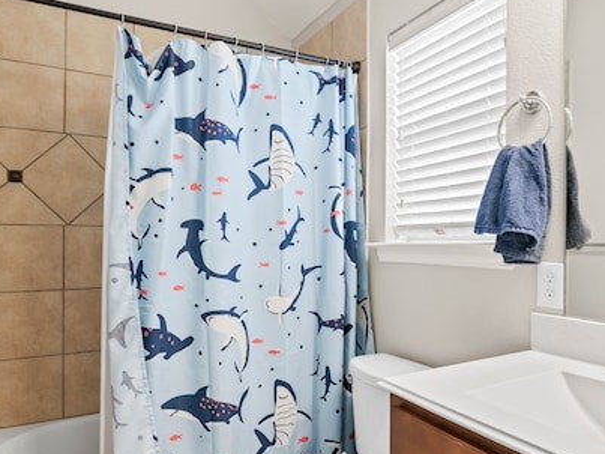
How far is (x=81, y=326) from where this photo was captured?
6.96 ft

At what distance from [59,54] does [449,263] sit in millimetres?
1975

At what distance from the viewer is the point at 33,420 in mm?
1986

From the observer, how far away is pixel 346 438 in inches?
73.4

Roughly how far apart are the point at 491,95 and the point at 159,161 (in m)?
1.14

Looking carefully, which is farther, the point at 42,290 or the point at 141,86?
the point at 42,290

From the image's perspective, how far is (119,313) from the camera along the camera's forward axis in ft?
4.84

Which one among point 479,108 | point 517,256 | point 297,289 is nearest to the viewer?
point 517,256

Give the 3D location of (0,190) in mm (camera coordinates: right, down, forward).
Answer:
(-1334, -159, 1988)

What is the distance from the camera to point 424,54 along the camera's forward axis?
177cm

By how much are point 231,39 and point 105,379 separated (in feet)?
4.51

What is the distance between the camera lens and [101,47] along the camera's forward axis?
87.7 inches

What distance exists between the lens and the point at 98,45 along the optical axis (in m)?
2.22

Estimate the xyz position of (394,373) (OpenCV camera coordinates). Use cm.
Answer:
(32, 51, 154)

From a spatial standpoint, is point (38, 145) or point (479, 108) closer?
point (479, 108)

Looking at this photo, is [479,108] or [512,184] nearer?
[512,184]

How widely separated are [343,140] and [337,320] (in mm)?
774

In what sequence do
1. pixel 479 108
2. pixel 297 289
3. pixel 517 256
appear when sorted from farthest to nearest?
pixel 297 289, pixel 479 108, pixel 517 256

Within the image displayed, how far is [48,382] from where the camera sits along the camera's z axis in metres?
2.03

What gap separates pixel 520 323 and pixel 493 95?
2.38 feet

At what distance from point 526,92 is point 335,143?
0.78 metres

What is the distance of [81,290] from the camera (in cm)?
213

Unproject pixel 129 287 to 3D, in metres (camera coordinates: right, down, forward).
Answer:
(-0.58, 0.21, 1.49)
